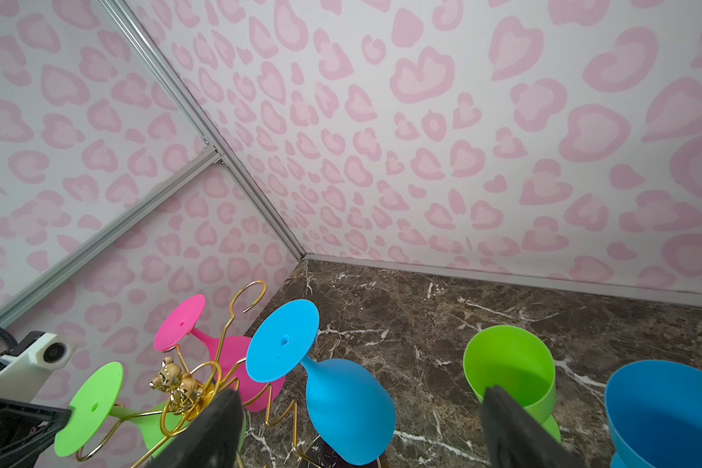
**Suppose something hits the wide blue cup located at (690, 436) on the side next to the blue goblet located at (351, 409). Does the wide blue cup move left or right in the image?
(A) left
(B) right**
(B) right

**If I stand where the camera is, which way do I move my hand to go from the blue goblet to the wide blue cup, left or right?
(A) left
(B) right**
(B) right

